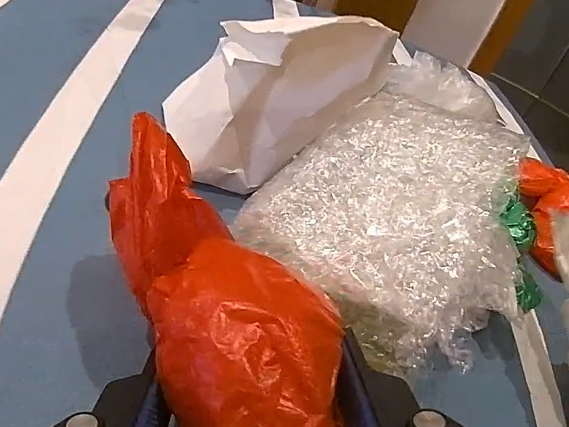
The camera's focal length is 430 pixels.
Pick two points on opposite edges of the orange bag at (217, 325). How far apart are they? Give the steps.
Physical size ≈ 4.1 cm
Edges: (155, 346), (318, 292)
Apparent size = √((318 - 155)² + (346 - 292)²) = 172 px
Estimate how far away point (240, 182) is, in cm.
19.8
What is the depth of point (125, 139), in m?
0.204
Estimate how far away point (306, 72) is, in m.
0.167
